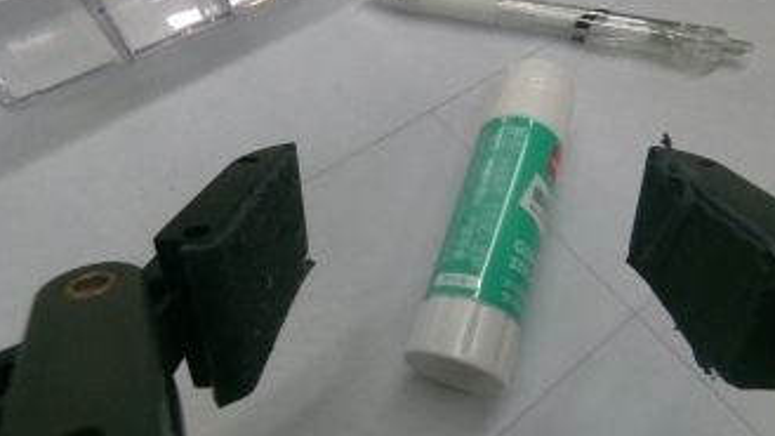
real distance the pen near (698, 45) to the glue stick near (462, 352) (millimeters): 157
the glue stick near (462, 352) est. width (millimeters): 22
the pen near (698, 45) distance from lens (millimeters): 194
